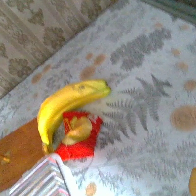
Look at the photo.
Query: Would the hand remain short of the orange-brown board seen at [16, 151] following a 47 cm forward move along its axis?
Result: no
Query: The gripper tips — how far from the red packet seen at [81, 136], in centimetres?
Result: 22.2 cm
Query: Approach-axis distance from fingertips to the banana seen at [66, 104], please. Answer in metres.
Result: 0.255 m
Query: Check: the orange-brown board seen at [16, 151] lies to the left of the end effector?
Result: yes
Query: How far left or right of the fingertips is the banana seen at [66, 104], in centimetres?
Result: left: 4.6 cm
